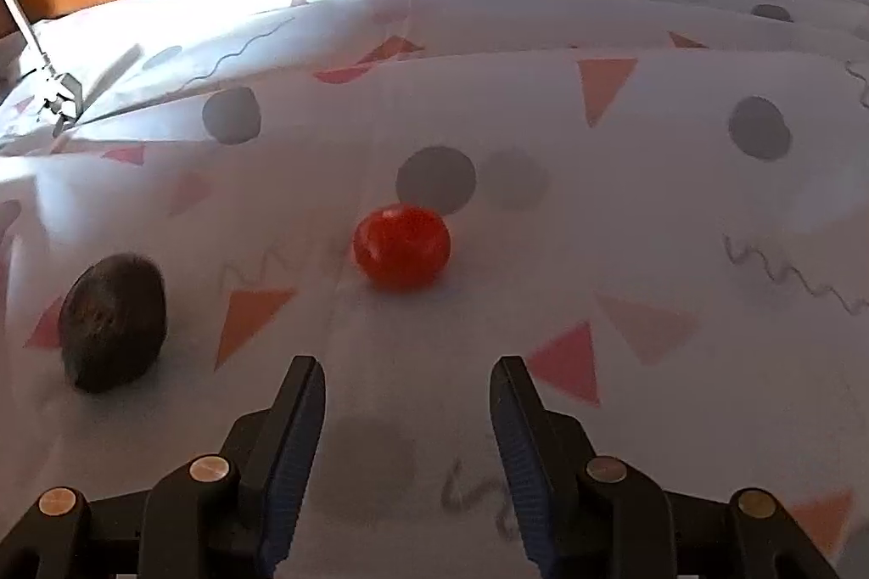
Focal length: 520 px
Estimate the width of the small red tomato-like fruit at 400,244: is it above 2 centimeters? Yes
Which direction, right or left, would a robot push the small red tomato-like fruit at 400,244 to get it to the patterned cloth at 778,229? Right
Which horizontal direction in the frame leads the small red tomato-like fruit at 400,244 to the dark round fruit at 113,313? Left
